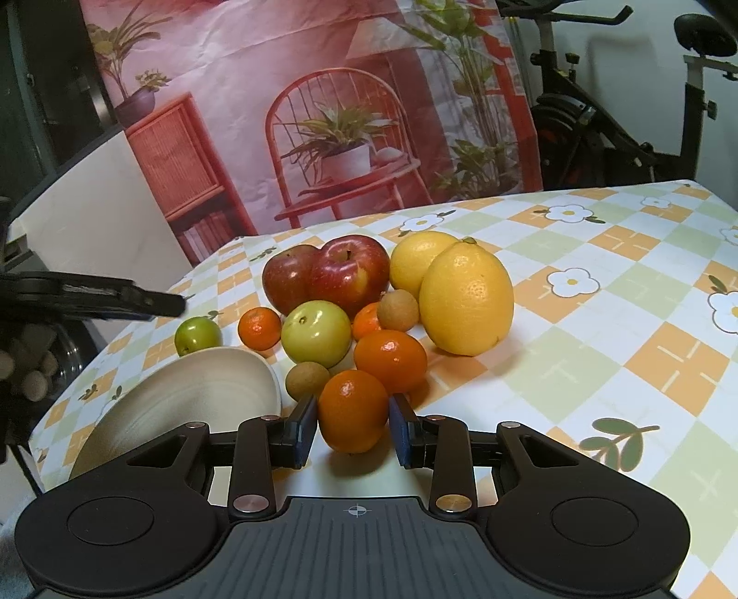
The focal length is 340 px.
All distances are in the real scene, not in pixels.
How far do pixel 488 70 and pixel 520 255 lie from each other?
39.13 inches

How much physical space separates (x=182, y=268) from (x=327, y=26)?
0.928 m

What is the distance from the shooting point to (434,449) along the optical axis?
9.3 centimetres

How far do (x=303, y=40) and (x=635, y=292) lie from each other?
36.91 inches

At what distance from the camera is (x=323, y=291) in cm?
24.4

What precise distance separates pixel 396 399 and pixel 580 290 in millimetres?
167

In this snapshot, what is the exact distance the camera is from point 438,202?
39.76 inches

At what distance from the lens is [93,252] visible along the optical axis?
0.989m

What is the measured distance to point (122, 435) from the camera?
8.90 inches

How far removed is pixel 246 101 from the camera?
72.0 centimetres

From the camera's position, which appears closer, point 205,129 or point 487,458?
point 487,458

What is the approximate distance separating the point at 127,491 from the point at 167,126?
0.930 m

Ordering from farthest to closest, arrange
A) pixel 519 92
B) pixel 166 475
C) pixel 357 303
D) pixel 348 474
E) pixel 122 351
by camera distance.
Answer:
pixel 519 92
pixel 122 351
pixel 357 303
pixel 348 474
pixel 166 475

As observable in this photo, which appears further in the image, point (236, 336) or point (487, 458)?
point (236, 336)

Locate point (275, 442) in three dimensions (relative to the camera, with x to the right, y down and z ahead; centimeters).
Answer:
(-2.3, 3.5, 9.4)

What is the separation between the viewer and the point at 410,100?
0.835 m

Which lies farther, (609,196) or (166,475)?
(609,196)

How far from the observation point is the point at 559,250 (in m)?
0.248

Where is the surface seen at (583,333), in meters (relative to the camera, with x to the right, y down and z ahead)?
(0.136, 0.007, 0.171)

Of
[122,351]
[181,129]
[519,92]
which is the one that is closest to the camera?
[122,351]

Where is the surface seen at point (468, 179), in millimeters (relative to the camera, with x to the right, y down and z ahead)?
(371, -459, 998)

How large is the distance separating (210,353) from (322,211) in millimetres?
751

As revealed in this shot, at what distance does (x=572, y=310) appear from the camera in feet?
0.622
